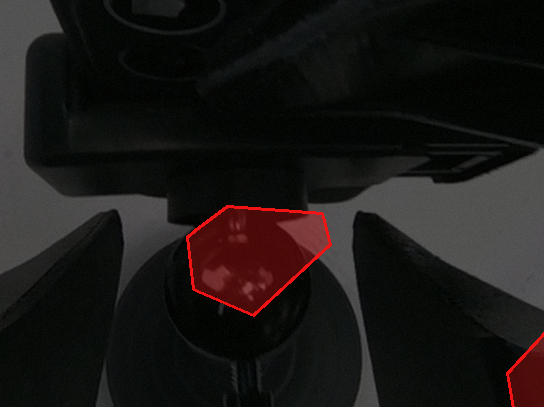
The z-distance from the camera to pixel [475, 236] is 30.2 centimetres.
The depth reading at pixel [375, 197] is 30.2 centimetres.
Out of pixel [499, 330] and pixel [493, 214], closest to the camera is pixel [499, 330].
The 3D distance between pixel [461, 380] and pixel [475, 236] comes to 23.4 centimetres.
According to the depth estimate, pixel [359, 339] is 27.8 centimetres from the camera.
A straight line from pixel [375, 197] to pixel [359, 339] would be 7.0 centimetres long.
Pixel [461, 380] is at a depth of 8.1 centimetres.
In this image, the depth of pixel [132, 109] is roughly 10.0 centimetres.
